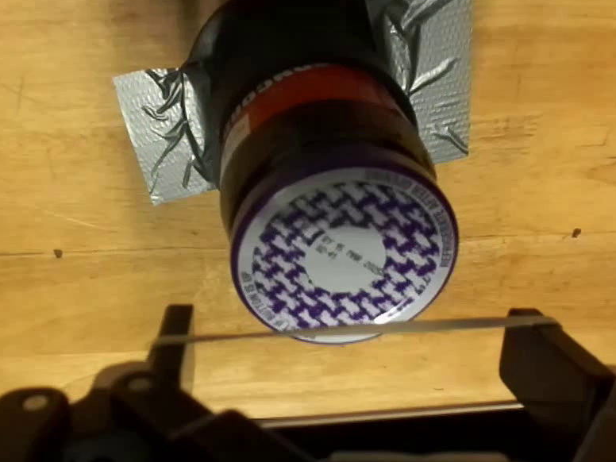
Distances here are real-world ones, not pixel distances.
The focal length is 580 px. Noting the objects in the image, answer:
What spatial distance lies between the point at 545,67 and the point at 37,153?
0.247 meters

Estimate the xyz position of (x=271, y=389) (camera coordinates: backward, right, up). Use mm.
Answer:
(-387, -25, -106)

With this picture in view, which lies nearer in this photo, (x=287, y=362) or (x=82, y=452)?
(x=82, y=452)

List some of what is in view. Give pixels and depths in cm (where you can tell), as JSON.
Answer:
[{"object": "thin band", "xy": [444, 325]}, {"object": "dark brown jar", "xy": [321, 128], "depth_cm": 16.7}]

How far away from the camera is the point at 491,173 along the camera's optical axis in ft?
1.040

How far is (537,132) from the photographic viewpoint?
307 mm

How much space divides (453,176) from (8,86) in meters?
0.224

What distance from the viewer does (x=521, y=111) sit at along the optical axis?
0.982 ft

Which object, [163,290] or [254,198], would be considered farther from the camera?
[163,290]

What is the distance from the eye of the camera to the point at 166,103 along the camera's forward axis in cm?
27.1

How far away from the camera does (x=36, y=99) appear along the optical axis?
0.263 m

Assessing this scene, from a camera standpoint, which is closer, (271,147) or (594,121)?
(271,147)

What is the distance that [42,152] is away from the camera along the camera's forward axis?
27.7 centimetres

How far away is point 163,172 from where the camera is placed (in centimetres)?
29.0

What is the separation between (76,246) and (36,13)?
0.123 meters

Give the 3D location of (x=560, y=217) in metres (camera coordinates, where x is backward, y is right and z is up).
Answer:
(-0.338, 0.137, 0.007)

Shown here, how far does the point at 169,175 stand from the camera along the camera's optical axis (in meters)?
0.292

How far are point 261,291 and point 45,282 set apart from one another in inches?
7.91
